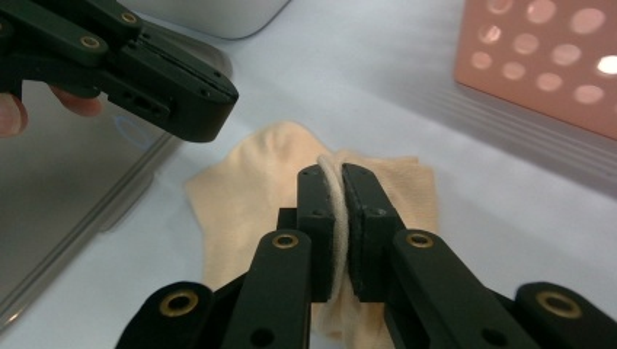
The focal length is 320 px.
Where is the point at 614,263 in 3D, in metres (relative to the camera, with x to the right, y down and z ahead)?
(0.118, 0.035, 0.122)

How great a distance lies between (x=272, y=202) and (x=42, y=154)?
0.628 feet

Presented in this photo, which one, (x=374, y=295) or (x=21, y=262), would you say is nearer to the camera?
(x=374, y=295)

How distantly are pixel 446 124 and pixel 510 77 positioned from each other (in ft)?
0.115

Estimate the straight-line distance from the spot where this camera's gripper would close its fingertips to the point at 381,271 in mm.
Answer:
42

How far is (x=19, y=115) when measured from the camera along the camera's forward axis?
10.6 centimetres

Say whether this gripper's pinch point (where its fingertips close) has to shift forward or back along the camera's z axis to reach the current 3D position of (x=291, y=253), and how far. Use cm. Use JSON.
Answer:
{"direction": "back", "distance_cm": 4.7}

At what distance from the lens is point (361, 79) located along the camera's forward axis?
194 millimetres

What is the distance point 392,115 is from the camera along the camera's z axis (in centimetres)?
17.6

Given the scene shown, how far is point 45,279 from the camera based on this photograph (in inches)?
6.76

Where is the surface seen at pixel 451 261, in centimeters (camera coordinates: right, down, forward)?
(2.9, 1.8, 6.4)

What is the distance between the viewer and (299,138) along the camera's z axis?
0.563ft

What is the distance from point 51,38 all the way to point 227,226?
0.098 meters

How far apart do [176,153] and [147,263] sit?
6.8 centimetres

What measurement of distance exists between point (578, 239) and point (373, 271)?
109 mm

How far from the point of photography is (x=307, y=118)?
18.9 cm

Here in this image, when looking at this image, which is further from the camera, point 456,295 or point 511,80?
point 511,80

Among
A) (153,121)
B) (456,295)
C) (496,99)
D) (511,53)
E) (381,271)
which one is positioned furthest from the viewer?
(496,99)

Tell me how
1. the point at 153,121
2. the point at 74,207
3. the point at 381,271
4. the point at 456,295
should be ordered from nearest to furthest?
the point at 456,295, the point at 381,271, the point at 153,121, the point at 74,207

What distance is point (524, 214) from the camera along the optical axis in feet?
0.449

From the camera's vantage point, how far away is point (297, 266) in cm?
6.1

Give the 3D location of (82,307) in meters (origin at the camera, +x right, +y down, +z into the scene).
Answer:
(-0.116, 0.069, 0.162)

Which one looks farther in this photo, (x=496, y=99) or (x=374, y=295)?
(x=496, y=99)

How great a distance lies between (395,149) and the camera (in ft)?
0.545

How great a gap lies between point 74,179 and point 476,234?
23.4 centimetres

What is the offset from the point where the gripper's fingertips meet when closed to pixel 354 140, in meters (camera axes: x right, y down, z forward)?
(0.017, -0.025, 0.062)

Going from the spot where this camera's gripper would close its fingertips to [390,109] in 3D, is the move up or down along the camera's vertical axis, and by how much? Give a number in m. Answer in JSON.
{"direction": "up", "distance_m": 0.043}
